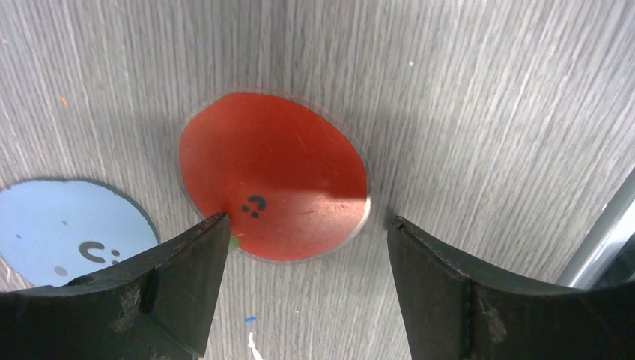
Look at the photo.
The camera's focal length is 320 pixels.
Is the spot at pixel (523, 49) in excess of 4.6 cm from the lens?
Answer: Yes
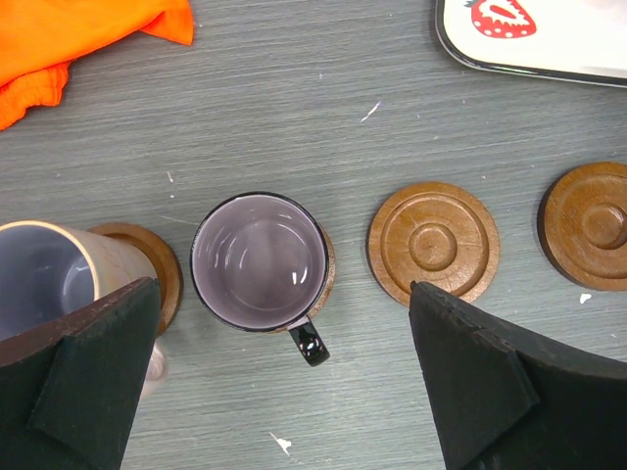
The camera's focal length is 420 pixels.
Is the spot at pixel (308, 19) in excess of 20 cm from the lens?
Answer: Yes
